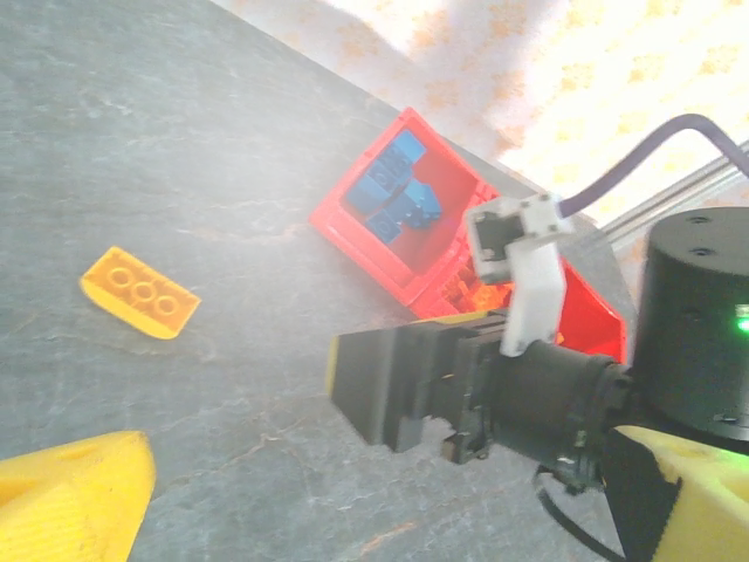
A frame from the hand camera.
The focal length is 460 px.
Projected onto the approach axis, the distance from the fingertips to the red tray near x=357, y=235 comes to 310 mm.
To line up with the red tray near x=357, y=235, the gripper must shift left.
